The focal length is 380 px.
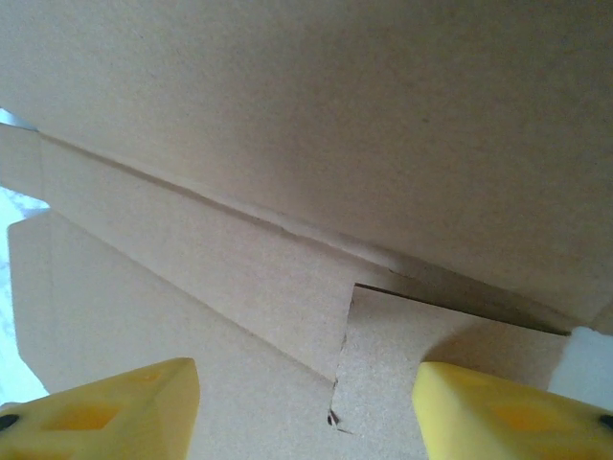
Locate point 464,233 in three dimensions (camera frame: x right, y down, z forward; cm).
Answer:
(3.8, 0.0, 9.0)

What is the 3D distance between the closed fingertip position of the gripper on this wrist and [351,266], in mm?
36

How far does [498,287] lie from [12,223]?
0.345 metres

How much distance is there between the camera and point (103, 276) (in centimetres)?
21.5

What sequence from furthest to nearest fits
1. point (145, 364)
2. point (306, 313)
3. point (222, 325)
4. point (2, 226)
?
1. point (2, 226)
2. point (145, 364)
3. point (222, 325)
4. point (306, 313)

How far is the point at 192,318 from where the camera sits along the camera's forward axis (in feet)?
0.556

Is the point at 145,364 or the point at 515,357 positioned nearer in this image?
the point at 515,357

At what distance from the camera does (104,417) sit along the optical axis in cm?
7.1

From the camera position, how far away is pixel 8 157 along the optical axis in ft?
0.888

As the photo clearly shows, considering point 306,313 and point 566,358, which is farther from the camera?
point 306,313

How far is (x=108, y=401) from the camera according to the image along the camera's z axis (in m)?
0.070

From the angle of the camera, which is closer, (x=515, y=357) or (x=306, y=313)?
(x=515, y=357)

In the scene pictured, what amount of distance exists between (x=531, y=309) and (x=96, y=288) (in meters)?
0.225

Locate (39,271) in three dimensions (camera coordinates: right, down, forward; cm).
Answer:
(-19.8, 2.9, 27.7)

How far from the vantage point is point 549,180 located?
79 mm

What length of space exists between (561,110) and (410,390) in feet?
0.239

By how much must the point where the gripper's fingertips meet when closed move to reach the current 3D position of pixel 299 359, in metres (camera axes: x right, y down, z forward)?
(-0.003, 0.009, 0.041)

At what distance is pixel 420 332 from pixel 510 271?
0.025 metres

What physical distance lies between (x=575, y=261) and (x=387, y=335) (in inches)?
1.78

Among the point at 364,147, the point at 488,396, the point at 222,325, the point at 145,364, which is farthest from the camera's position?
the point at 145,364

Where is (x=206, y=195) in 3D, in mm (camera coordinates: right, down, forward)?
(-39, -15, 147)

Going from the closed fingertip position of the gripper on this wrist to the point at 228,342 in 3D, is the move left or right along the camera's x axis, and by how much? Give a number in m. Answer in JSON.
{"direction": "left", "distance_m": 0.033}

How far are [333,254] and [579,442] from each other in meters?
0.073

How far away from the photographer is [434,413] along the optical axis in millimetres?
82

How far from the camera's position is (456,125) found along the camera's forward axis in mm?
87

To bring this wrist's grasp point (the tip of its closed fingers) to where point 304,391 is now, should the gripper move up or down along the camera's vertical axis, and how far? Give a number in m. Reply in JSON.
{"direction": "down", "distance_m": 0.021}

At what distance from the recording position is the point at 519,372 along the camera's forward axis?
8.4cm
